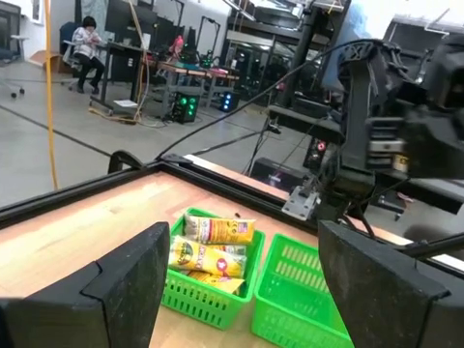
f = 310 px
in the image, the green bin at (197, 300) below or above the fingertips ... below
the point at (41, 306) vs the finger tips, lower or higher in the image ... lower
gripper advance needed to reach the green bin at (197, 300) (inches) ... 6.4
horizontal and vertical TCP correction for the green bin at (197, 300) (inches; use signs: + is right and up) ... (-1.0, -6.8)
